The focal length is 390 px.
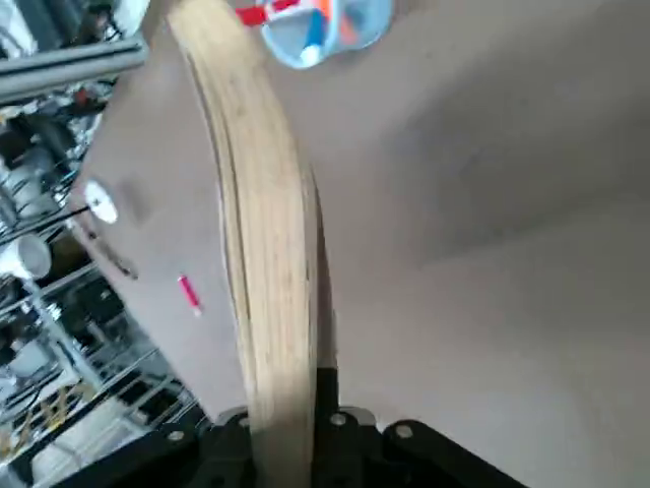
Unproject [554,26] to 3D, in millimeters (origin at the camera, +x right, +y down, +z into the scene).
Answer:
(181, -174, 311)

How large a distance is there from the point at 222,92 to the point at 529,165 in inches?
14.31

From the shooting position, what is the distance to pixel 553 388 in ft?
1.590

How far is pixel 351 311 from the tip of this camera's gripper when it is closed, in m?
0.520

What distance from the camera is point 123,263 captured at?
1.395 meters

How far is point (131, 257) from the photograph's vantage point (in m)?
1.302

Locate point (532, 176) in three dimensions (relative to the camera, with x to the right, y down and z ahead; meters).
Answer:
(0.199, -0.067, 0.377)

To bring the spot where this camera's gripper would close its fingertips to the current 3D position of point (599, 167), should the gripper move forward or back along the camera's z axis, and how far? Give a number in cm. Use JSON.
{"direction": "forward", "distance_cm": 18.2}

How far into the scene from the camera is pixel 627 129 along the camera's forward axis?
1.029ft

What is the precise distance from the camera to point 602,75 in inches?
12.07

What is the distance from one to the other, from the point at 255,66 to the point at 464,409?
0.642 m

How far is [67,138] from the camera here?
1119mm

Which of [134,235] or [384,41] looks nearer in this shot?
[384,41]

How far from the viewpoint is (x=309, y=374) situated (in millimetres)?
95

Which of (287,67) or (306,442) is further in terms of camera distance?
(287,67)

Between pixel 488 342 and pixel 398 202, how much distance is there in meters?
0.218

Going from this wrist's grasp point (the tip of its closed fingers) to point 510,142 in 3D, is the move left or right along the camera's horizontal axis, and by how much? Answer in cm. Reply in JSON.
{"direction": "right", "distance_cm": 18.5}

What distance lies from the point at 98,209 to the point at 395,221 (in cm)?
102.0

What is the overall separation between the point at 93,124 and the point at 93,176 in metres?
0.231

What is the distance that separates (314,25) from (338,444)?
368 mm

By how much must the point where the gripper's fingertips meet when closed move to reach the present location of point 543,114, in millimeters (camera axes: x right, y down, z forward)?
(201, -171, 190)

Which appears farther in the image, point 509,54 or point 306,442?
point 509,54

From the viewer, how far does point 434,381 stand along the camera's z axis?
622mm

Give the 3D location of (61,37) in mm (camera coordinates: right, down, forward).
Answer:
(-498, -392, 735)

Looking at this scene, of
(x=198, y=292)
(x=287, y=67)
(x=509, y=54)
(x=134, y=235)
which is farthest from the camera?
(x=134, y=235)

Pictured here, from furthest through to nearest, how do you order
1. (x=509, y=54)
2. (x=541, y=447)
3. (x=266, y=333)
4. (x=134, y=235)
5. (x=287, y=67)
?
(x=134, y=235) → (x=541, y=447) → (x=287, y=67) → (x=509, y=54) → (x=266, y=333)

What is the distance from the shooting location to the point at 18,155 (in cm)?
124.2
